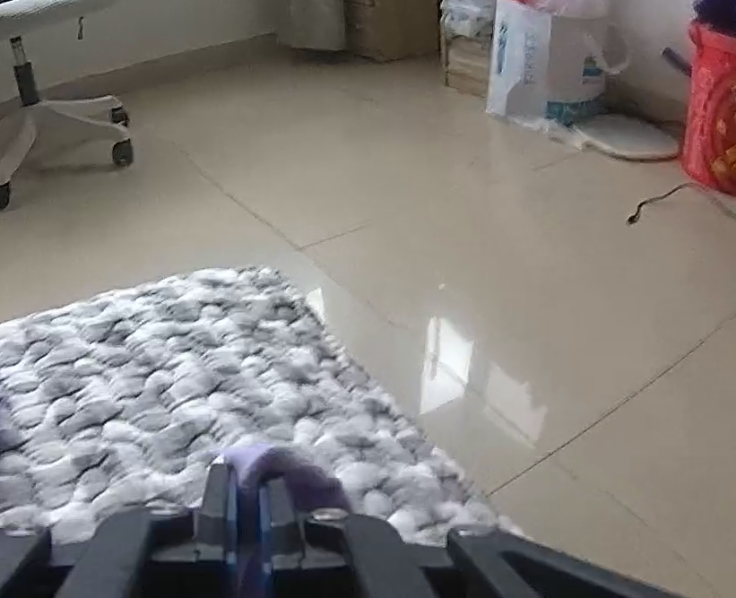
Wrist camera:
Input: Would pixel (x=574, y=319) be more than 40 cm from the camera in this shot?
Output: Yep.
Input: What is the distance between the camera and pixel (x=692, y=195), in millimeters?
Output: 1390 mm.
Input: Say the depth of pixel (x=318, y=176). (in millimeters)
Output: 1483 mm.
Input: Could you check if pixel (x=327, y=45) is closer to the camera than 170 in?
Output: Yep.
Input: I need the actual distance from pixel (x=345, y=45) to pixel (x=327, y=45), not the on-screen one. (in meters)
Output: 0.134 m.
